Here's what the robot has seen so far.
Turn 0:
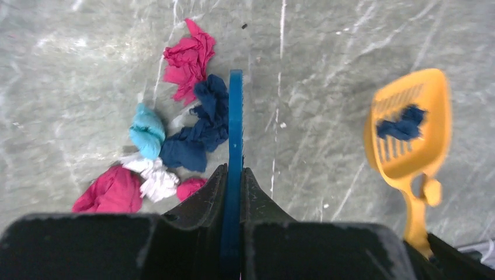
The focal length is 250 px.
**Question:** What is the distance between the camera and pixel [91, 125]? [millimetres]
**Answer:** 244 millimeters.

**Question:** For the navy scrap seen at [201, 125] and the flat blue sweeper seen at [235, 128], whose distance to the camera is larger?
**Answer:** The navy scrap.

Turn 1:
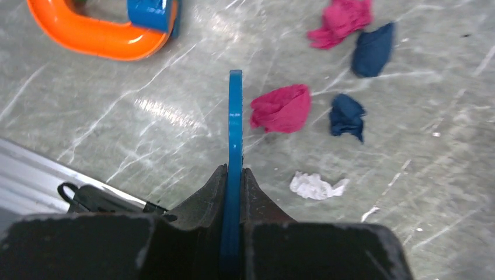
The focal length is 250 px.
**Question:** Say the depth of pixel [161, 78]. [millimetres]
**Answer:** 283 millimeters.

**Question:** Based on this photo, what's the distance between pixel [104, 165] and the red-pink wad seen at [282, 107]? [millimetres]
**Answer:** 228 millimeters.

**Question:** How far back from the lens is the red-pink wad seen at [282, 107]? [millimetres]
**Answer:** 263 millimeters.

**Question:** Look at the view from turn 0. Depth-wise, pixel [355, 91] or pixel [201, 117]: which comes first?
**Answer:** Pixel [201, 117].

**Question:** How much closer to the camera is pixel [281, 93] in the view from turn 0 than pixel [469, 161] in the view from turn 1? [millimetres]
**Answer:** 44 millimeters.

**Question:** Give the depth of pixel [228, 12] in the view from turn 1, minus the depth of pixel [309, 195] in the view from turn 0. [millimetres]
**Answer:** -76 millimeters.

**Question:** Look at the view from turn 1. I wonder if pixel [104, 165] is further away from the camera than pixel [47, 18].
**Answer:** Yes.

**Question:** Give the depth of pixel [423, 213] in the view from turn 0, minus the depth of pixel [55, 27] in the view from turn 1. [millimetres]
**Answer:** 56 millimeters.

